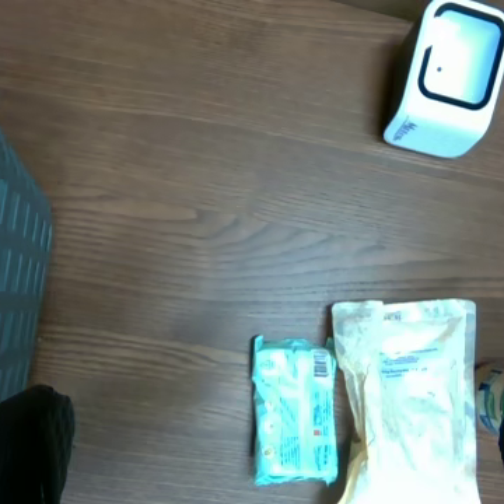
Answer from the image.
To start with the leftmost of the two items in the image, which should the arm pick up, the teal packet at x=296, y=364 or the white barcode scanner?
the teal packet
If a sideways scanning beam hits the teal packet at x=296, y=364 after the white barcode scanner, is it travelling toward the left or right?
left
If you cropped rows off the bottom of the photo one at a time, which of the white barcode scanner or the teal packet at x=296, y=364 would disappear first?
the teal packet
